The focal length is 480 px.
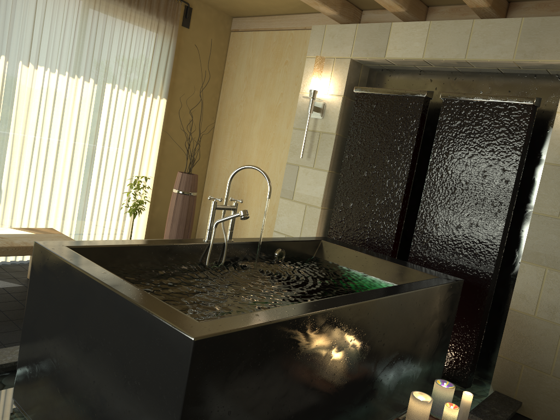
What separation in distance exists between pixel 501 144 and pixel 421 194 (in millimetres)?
788

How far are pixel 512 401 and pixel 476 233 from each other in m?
1.05

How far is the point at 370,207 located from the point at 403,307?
1441 mm

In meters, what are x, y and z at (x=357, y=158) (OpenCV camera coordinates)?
(0.61, -0.35, 3.83)

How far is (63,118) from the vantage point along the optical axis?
4091 mm

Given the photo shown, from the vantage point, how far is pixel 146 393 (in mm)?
1485

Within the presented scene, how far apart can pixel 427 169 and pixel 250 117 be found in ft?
7.20

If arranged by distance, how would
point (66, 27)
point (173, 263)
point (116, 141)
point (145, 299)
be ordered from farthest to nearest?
1. point (116, 141)
2. point (66, 27)
3. point (173, 263)
4. point (145, 299)

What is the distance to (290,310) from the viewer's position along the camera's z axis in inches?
69.1

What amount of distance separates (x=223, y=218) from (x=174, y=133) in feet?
8.59

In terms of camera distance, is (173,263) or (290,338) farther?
(173,263)

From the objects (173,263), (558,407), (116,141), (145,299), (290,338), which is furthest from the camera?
(116,141)

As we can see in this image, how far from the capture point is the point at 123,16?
4303 mm

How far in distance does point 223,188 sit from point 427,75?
2445 millimetres

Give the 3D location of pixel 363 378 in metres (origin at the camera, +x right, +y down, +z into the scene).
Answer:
(0.38, 0.80, 2.21)

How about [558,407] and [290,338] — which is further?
[558,407]

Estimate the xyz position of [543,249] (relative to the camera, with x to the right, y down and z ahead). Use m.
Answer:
(1.60, 0.28, 2.94)

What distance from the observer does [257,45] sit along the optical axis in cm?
502

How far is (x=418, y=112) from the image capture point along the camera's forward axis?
3520 mm

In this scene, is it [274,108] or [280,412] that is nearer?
[280,412]

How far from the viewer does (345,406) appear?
2.13 m

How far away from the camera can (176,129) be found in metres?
5.02

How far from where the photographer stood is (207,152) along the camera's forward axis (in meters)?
5.40
